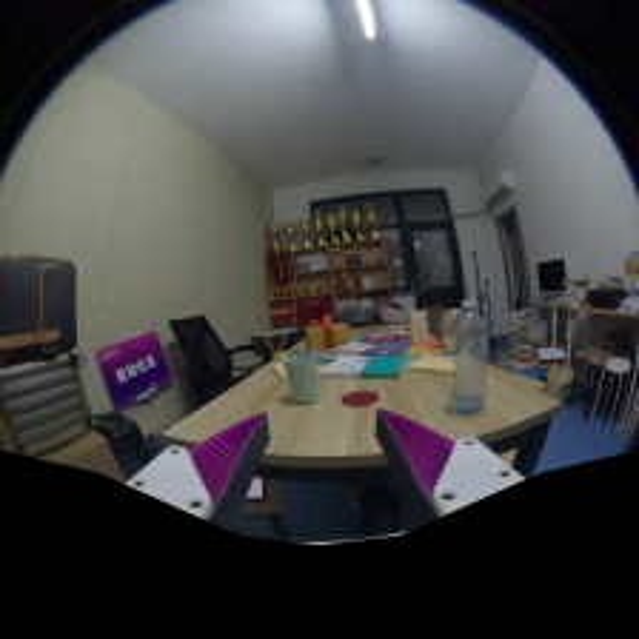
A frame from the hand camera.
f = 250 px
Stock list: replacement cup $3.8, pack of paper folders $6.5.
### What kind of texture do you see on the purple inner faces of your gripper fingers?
The purple inner faces are covered in ridges.

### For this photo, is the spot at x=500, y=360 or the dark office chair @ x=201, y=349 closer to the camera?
The dark office chair @ x=201, y=349

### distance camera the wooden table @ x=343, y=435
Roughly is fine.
0.4 m

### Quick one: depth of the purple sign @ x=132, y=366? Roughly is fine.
1.3 m

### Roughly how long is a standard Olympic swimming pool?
An Olympic swimming pool is 50 metres long.

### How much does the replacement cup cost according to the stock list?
$3.8

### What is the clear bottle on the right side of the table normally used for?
Holding drinking water

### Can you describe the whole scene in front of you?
You are facing a wooden table in a cluttered room, with a cup, a clear plastic bottle, a red disc and colourful papers on it. Behind it are shelves topped with a row of gold trophies and dark-framed windows. A black chair and a purple sign stand to the left, and a crowded desk with stools is to the right.

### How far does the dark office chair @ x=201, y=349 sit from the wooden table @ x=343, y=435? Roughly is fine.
1.6 m

